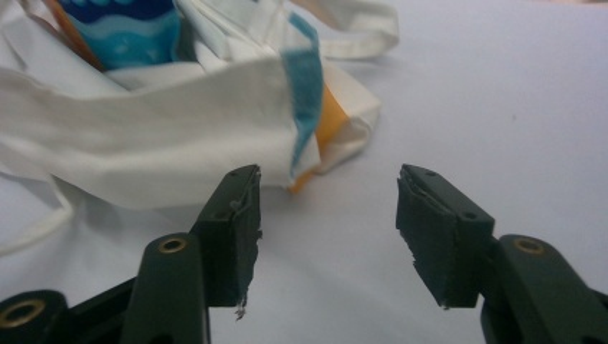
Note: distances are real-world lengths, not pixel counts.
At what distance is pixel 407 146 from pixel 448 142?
0.027 meters

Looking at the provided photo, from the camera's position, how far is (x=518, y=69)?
9.81 inches

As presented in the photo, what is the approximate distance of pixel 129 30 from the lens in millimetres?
201

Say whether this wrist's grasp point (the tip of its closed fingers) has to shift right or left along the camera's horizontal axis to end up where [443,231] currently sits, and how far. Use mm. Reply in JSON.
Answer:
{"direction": "right", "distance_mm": 25}

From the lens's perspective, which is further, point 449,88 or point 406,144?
point 449,88

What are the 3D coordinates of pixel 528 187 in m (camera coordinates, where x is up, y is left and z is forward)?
(-0.009, -0.131, 0.180)

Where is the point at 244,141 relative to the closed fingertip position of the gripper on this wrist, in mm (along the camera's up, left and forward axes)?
(20, 34, 23)

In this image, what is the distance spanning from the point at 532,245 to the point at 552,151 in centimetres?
16.9

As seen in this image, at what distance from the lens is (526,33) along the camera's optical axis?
28.1 centimetres

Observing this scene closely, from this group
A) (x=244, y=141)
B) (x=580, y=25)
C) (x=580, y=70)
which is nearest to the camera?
(x=244, y=141)

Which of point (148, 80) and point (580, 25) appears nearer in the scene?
point (148, 80)

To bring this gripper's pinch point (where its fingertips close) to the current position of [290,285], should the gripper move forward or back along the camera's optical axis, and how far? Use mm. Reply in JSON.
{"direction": "forward", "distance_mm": 46}

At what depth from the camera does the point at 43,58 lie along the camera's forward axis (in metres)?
0.202

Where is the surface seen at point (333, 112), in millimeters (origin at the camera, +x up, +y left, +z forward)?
(36, -18, 188)

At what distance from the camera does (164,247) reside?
68mm

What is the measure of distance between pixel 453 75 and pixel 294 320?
22.2cm

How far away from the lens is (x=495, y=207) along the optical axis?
0.174 meters

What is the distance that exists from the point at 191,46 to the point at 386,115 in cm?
15.2

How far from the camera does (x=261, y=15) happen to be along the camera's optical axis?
21.4 cm

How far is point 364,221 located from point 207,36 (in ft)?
0.555

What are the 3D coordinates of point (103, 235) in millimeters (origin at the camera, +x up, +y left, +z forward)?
(-39, 121, 189)

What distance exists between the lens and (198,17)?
227 mm

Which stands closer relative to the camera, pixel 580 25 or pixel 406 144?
pixel 406 144

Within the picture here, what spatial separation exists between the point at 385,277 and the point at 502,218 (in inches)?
2.92

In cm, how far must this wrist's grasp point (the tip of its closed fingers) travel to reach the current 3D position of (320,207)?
7.5

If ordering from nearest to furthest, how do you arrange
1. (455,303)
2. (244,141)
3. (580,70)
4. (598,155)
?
(455,303), (244,141), (598,155), (580,70)

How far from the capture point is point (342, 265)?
0.533 ft
